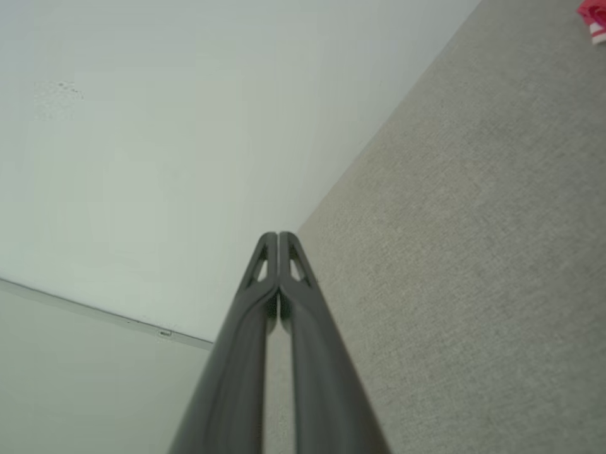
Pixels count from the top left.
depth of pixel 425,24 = 51.4 cm
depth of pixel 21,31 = 50.0 cm
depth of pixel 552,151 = 18.9 cm
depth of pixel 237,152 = 64.6 cm
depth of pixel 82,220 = 76.5 cm
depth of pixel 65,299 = 99.3 cm
